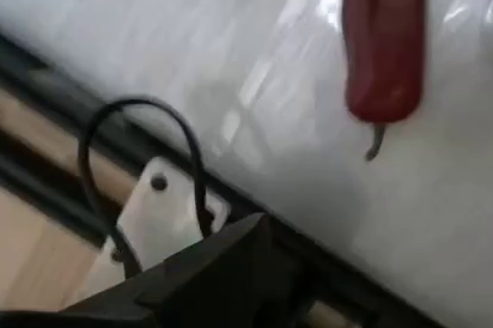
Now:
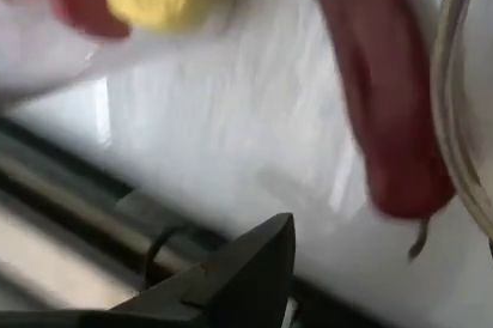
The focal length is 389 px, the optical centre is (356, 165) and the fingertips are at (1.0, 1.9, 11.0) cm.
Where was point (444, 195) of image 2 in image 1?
[409, 107]
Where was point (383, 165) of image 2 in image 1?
[369, 70]
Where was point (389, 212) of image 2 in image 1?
[358, 114]
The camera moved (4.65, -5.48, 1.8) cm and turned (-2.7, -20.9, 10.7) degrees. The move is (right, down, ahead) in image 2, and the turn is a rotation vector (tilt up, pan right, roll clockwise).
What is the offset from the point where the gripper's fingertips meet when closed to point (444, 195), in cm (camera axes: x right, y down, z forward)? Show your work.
Match in image 1: (409, 107)
Lens distortion: small
With the camera's turn undone = (409, 107) rotated by (2.7, 20.9, -10.7) degrees = (553, 55)
Shift in y = 55 - 195 = -140 px
Pixels from centre = 55 - 165 = -110 px
Depth = (focal length · move down - pixels from centre · move ahead) / shift = (389 · (-5.48) - (-110) · 1.8) / (-140) = (-2131.72 - (-198)) / (-140) = -1933.72 / (-140) = 13.8 cm
Right of the camera = (x - centre x) · depth / focal length = (444 - 356) · 13.8 / 389 = 3.1 cm
Down from the camera = (y - centre y) · depth / focal length = (195 - 165) · 13.8 / 389 = 1.1 cm
Offset = (right, down, depth) - fingertips = (3.1, 1.1, 13.8) - (1.0, 1.9, 11.0) = (2.1, -0.8, 2.8) cm
Is that point where the fingertips would close? no
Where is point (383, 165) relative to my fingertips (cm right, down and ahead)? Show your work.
Match in image 1: (369, 70)
Lens distortion: small
With the camera's turn undone = (369, 70) rotated by (2.7, 20.9, -10.7) degrees = (498, 27)
Shift in y = 27 - 165 = -138 px
Pixels from centre = 27 - 165 = -138 px
Depth = (focal length · move down - pixels from centre · move ahead) / shift = (389 · (-5.48) - (-138) · 1.8) / (-138) = (-2131.72 - (-248.4)) / (-138) = -1883.32 / (-138) = 13.6 cm
Right of the camera = (x - centre x) · depth / focal length = (383 - 356) · 13.6 / 389 = 0.9 cm
Down from the camera = (y - centre y) · depth / focal length = (165 - 165) · 13.6 / 389 = 0.0 cm
Offset = (right, down, depth) - fingertips = (0.9, 0.0, 13.6) - (1.0, 1.9, 11.0) = (-0.1, -1.9, 2.6) cm
Is that point where the fingertips would close? no
